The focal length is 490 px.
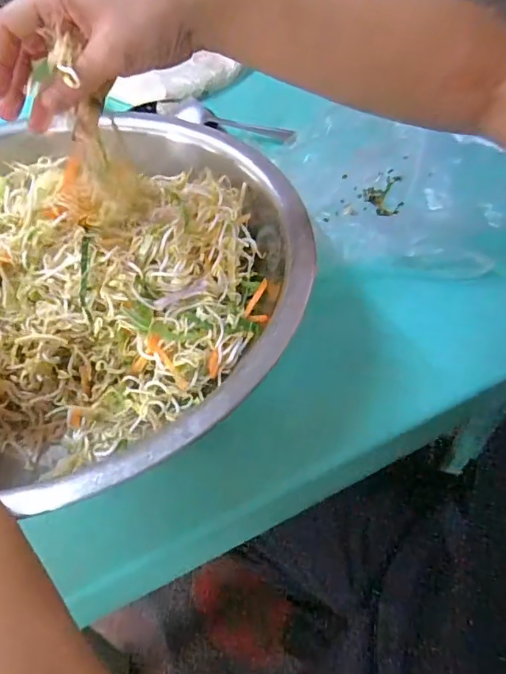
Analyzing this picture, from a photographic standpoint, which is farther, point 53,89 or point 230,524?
point 230,524

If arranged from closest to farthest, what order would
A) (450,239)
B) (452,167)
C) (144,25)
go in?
(144,25)
(450,239)
(452,167)

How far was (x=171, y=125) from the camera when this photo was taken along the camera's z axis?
1.429 ft

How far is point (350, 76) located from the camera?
1.072ft

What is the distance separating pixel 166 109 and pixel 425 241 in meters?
0.397

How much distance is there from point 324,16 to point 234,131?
0.345 meters

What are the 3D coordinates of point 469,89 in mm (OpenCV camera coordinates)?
(144, -165, 322)

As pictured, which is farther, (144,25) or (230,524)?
(230,524)

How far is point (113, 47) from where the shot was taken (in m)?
0.285

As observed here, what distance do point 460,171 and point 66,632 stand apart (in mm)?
553

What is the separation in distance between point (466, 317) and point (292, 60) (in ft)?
0.900

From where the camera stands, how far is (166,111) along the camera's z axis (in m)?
0.655

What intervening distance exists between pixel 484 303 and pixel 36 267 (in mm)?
391

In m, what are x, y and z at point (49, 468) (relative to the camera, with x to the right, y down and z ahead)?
(-0.153, 0.098, 0.363)

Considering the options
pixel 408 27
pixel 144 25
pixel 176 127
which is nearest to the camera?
pixel 144 25

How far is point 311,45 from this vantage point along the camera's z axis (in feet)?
1.028

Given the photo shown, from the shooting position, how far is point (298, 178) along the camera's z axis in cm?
55.5

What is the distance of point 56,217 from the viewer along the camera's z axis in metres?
0.361

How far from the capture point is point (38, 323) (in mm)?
368

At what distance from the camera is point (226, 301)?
38.9 centimetres

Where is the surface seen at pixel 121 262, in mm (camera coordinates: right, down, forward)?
(-100, -57, 367)

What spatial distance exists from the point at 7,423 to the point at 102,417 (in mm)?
75

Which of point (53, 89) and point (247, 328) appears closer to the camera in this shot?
point (53, 89)
